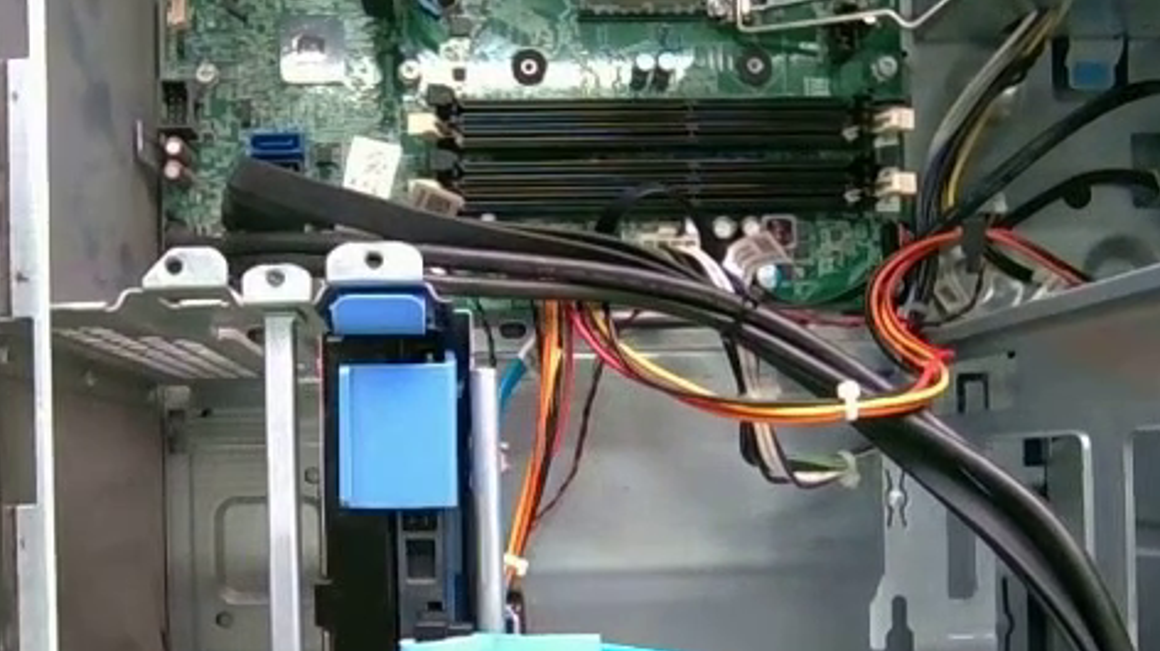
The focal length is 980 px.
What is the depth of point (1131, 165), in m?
0.335
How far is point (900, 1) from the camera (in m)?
0.311
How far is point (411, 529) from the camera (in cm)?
18.3
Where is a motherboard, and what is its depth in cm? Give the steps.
Position in the image: (458, 40)
Edges: (163, 85), (905, 85)
Apparent size = 905 - 163 = 742 px
Physical size ≈ 24.5 cm
Depth = focal length × physical size / apparent size = 980 × 24.5 / 742 = 32.4 cm
